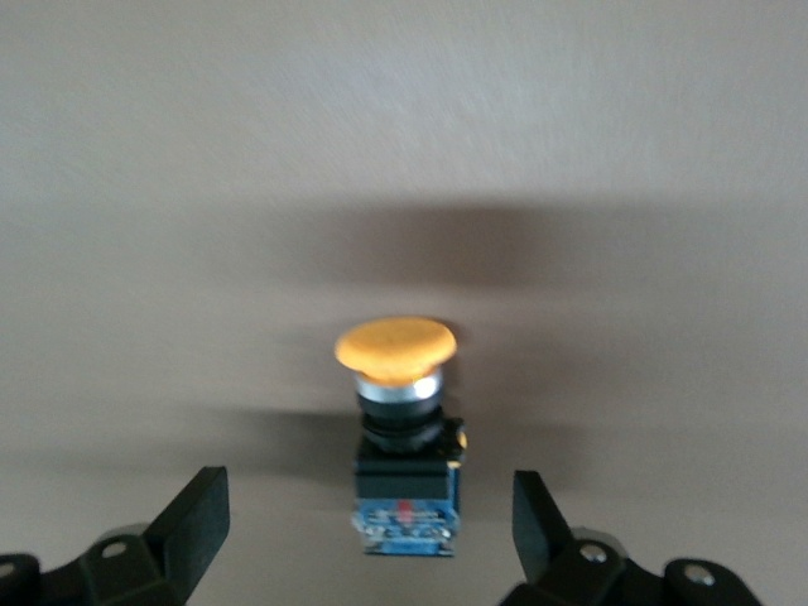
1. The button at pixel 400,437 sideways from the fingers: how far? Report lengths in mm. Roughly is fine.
9 mm to the right
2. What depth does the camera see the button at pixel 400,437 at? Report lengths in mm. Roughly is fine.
approximately 163 mm
